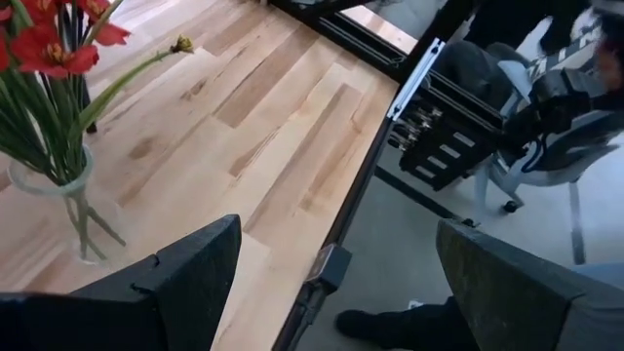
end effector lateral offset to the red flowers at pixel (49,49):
5.2 in left
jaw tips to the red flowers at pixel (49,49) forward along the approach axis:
2.2 in
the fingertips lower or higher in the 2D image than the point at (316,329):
higher
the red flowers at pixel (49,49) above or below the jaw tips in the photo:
above
